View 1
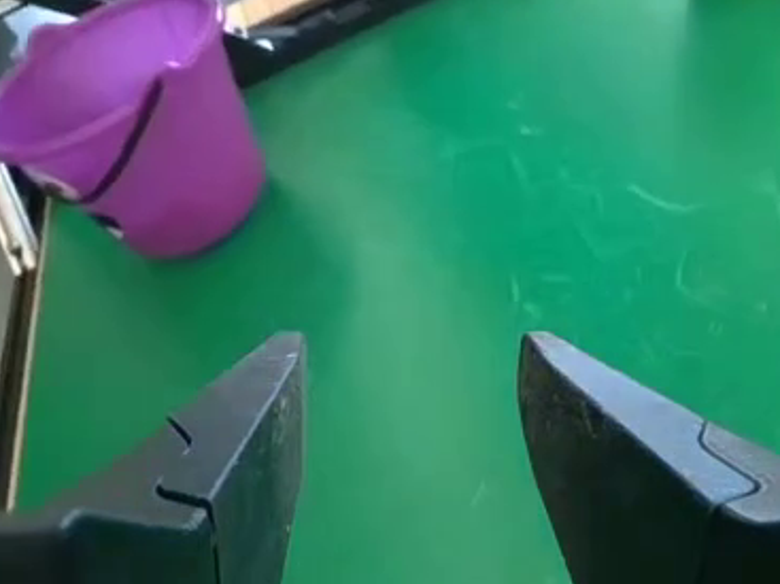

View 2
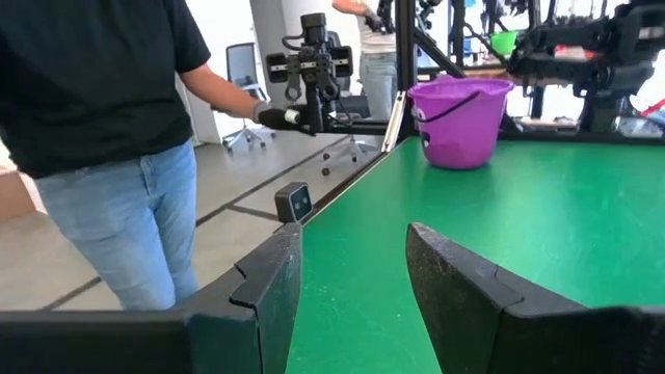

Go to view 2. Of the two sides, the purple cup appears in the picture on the right.
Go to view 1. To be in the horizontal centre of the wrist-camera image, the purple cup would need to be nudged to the right.
